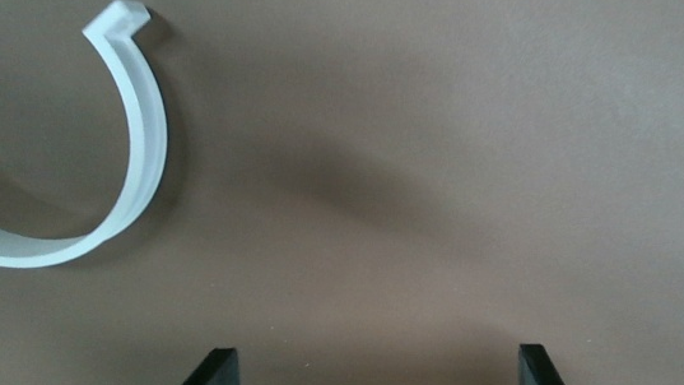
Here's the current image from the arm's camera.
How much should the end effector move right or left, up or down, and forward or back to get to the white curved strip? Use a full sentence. The end effector reaches the white curved strip with its fingertips after moving 5.6 inches left, 5.0 inches up and 3.7 inches forward.
